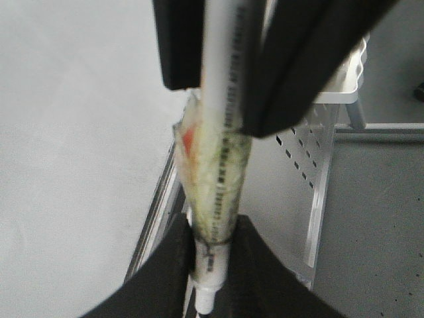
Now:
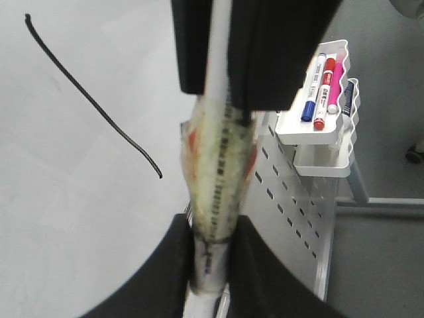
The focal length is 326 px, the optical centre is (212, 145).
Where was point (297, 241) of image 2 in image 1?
[295, 173]
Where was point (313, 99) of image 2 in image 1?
hidden
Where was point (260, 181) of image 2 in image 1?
hidden
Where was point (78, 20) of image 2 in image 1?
out of view
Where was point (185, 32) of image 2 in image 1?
moved
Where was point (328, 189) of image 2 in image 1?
[328, 117]
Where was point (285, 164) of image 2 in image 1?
hidden
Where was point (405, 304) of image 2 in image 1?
[396, 225]
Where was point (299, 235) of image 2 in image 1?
[297, 167]
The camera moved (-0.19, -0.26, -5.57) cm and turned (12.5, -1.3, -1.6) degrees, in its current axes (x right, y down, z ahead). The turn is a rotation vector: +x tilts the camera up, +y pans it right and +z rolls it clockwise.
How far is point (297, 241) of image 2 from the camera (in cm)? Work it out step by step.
Match in image 1: (295, 173)
Lens distortion: small
Corrected for the turn = (295, 173) rotated by (-12.5, 1.3, 1.6) degrees = (305, 250)
Disparity in y = 250 - 241 = 9 px, too small to triangulate
Estimated depth: about 53.1 cm
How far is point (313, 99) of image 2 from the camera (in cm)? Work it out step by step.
Match in image 1: hidden, so can't triangulate
Estimated depth: about 50.9 cm
